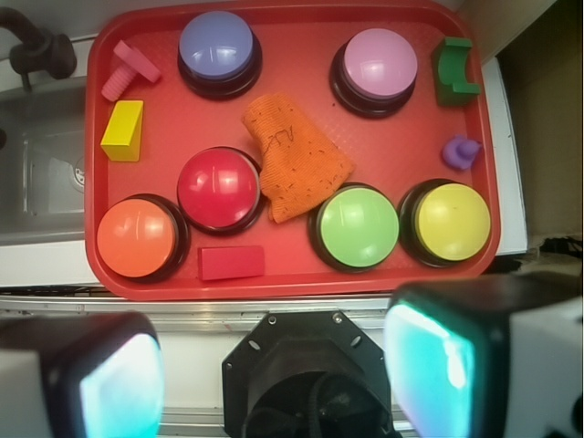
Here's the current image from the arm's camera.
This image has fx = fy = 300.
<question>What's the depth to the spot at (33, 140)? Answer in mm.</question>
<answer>320</answer>
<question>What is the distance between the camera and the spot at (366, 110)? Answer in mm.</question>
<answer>294</answer>
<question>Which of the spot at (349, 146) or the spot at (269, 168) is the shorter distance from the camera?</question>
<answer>spot at (269, 168)</answer>
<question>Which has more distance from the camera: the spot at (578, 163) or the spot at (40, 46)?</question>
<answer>spot at (40, 46)</answer>
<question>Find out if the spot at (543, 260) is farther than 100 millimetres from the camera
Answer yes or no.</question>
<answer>yes</answer>
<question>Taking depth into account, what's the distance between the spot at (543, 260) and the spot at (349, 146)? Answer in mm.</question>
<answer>241</answer>
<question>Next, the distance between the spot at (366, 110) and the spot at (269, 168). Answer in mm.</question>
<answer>119</answer>
